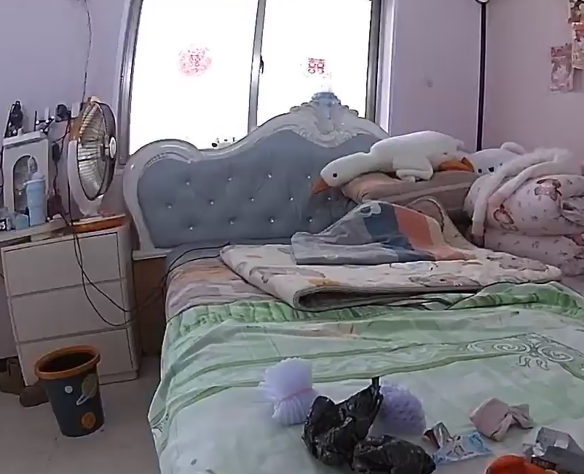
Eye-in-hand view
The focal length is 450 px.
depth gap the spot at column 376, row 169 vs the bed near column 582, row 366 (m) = 1.46
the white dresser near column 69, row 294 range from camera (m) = 1.78
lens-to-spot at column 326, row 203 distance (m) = 2.29
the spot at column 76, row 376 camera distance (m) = 1.42
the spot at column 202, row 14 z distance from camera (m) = 2.34
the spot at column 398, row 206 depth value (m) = 1.79
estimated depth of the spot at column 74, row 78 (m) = 2.04
